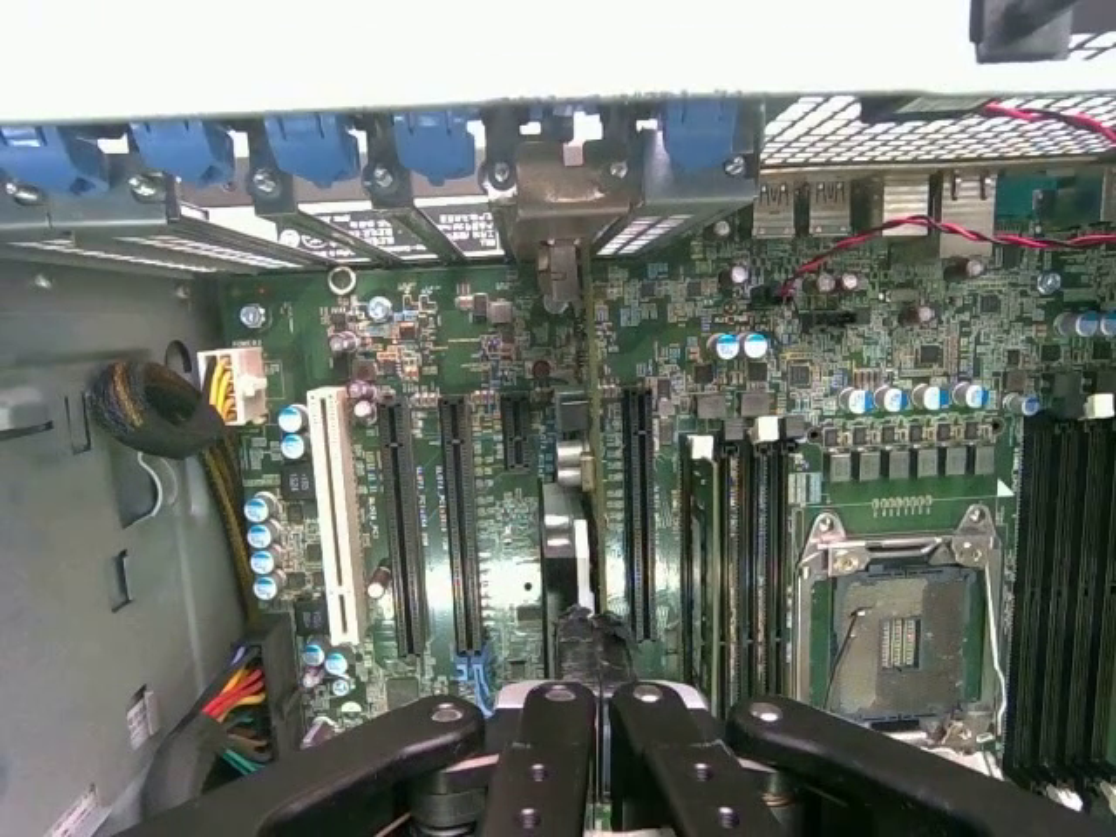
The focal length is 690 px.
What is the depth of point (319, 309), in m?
0.23
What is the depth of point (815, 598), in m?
0.25
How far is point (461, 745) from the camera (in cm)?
9.6
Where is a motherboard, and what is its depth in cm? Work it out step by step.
Pixel: (796, 475)
Endpoints: (241, 456), (1025, 489)
Size in the image = √((1025 - 241)² + (489 - 456)²) = 785 px
Real size ≈ 27.7 cm
Depth = focal length × real size / size in the image = 690 × 27.7 / 785 = 24.3 cm
